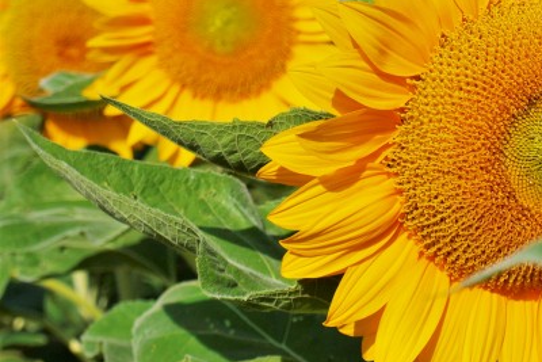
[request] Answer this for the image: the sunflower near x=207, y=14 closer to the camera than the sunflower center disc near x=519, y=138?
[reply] No
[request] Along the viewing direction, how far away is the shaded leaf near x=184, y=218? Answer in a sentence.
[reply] That's 0.629 m.
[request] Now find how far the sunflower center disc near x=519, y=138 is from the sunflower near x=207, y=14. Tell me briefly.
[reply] Straight line: 0.376 m.
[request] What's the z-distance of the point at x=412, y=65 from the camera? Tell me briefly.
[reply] Maybe 0.630 m.
